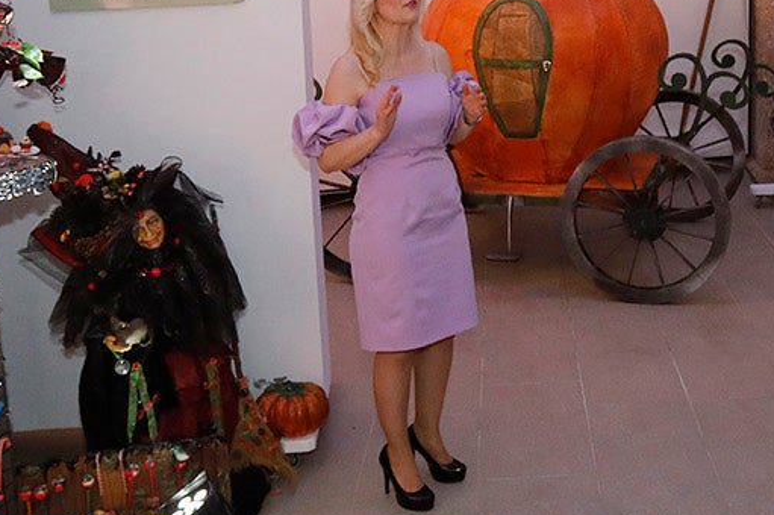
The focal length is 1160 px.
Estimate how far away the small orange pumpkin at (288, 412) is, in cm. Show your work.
Edges: (256, 404), (330, 404)
Real span ≈ 25.7 cm
Span in the image = 330 − 256 = 74 px
Distance from the camera = focal length × real span / span in the image = 1160 × 25.7 / 74 = 402.9 cm
